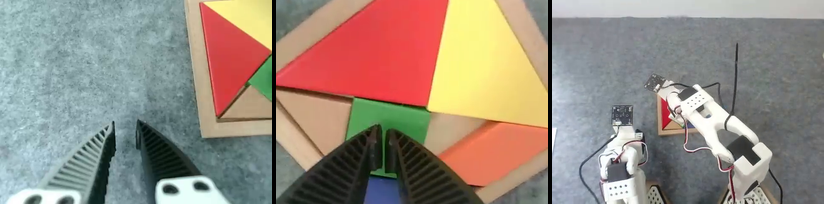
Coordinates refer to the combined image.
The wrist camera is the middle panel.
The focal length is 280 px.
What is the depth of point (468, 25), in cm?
11.7
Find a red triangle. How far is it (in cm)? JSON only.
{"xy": [380, 46], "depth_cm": 11.6}
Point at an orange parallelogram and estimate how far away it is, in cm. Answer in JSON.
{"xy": [499, 150], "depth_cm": 13.4}
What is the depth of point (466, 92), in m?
0.124
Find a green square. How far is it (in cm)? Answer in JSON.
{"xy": [390, 119], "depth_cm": 12.4}
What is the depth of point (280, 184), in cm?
14.0
